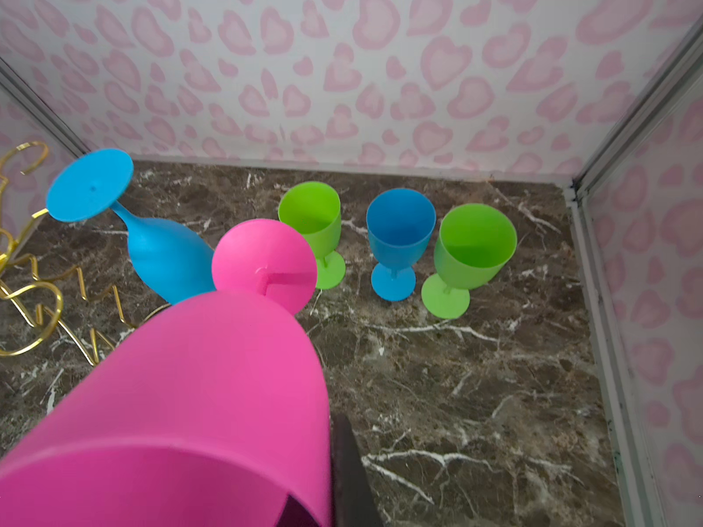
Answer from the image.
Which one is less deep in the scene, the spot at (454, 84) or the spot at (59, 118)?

spot at (454, 84)

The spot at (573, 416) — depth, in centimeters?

41.4

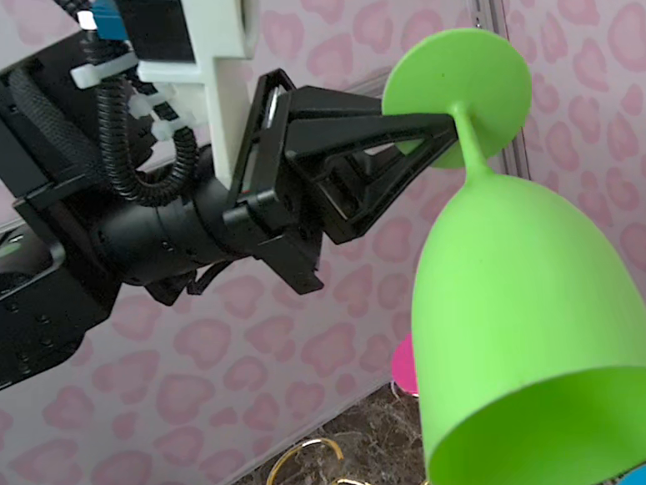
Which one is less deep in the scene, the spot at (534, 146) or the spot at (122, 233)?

spot at (122, 233)

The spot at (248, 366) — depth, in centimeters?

85.6

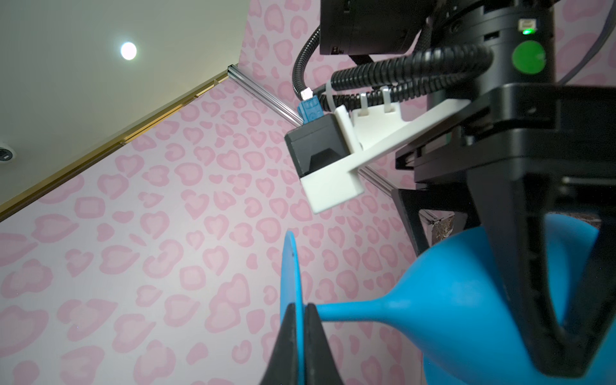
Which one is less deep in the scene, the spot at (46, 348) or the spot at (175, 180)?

spot at (46, 348)

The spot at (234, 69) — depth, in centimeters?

80.8

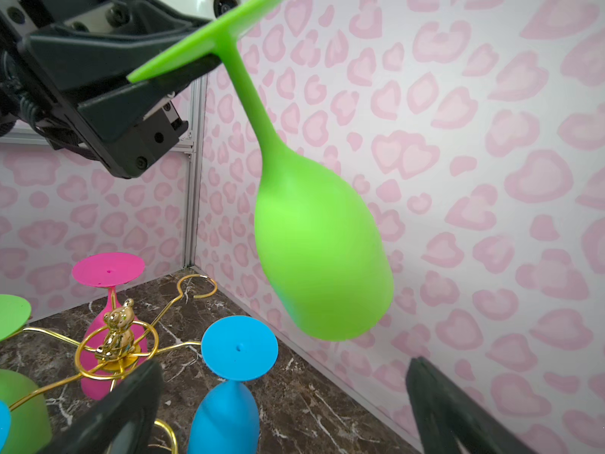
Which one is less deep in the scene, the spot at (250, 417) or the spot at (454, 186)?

spot at (250, 417)

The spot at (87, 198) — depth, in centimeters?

60.8

